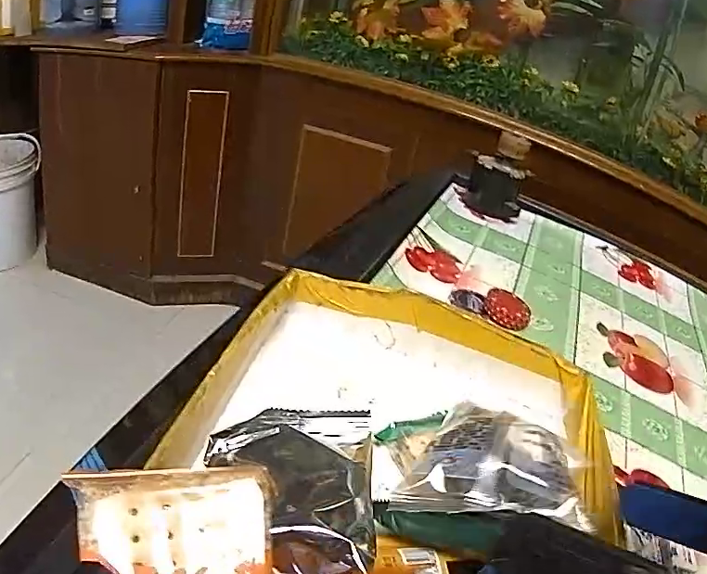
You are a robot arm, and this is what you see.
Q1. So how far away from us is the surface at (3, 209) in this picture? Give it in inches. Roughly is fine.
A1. 59in from the camera.

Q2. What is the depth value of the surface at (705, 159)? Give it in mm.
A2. Looks like 1153mm.

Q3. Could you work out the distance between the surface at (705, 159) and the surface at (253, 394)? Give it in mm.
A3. Estimated: 1304mm.

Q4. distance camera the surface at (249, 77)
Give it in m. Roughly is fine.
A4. That's 1.33m.

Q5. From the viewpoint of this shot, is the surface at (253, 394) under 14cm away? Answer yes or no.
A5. No.

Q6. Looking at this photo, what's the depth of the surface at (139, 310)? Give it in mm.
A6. 1548mm or so.

